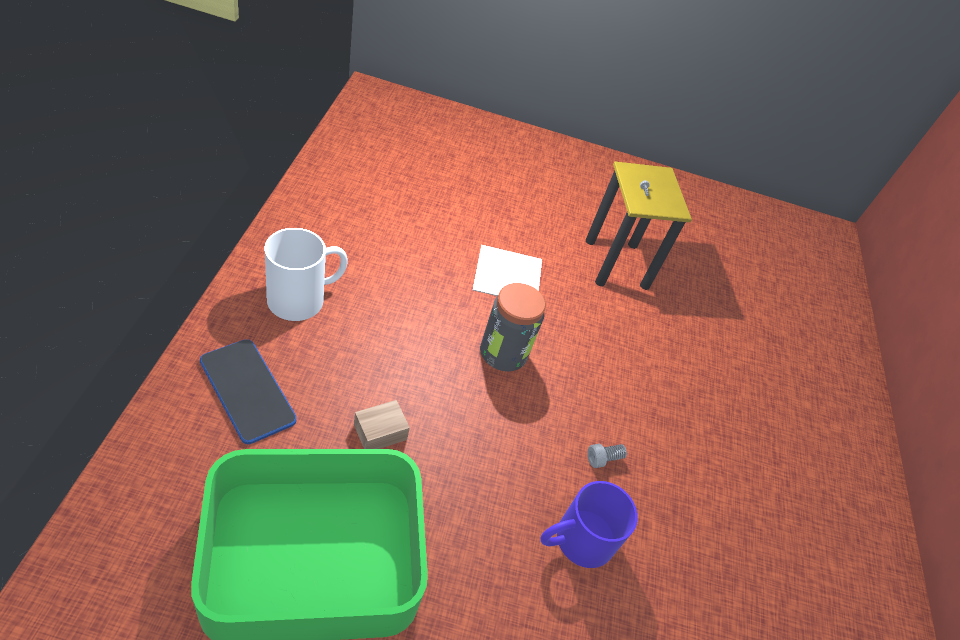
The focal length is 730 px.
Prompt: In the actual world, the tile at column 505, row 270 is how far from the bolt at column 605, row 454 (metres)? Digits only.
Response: 0.365

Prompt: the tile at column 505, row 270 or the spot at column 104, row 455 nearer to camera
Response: spot at column 104, row 455

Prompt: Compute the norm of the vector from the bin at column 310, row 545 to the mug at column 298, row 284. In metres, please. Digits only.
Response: 0.346

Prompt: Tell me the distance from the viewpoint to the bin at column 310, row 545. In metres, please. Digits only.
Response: 0.841

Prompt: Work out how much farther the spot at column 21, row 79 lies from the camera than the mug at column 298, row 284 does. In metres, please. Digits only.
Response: 1.639

